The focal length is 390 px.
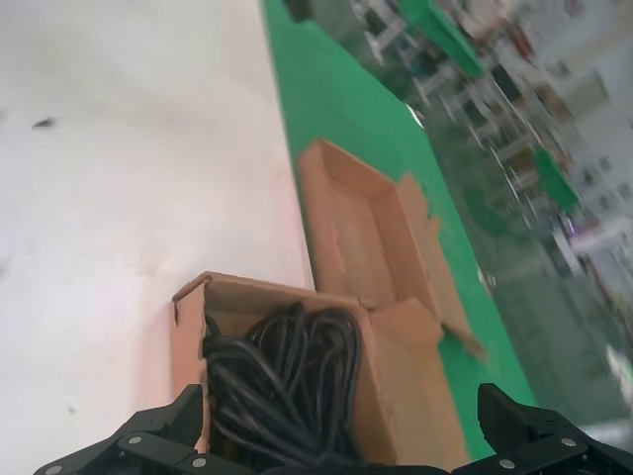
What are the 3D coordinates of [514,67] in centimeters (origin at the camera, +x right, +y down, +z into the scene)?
(262.1, -228.4, 511.9)

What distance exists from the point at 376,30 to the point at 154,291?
14.635 feet

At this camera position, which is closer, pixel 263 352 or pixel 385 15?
pixel 263 352

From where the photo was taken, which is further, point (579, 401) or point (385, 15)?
point (385, 15)

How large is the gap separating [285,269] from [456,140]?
475.1 cm

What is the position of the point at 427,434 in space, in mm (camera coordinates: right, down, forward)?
(127, 228, 447)

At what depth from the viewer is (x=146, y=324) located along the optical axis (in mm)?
279

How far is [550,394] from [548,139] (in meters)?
3.558

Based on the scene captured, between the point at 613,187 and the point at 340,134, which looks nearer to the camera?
the point at 340,134

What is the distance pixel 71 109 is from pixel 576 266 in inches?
224.21

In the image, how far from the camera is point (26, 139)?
0.914 ft

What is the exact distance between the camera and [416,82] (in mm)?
4377

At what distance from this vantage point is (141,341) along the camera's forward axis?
0.270 m

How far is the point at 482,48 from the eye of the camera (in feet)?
14.563

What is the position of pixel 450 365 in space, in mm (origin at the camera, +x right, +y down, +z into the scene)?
(195, 187, 569)

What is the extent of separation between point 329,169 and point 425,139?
0.599m

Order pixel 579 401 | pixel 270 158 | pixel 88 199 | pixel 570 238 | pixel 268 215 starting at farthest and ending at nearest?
1. pixel 570 238
2. pixel 579 401
3. pixel 270 158
4. pixel 268 215
5. pixel 88 199

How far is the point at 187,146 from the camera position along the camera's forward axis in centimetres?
39.8

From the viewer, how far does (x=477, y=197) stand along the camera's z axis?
13.865ft

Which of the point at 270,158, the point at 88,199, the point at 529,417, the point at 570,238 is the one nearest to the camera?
the point at 529,417

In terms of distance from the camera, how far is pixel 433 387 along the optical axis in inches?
19.88

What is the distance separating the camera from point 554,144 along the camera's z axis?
5075mm

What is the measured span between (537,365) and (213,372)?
10.800 ft
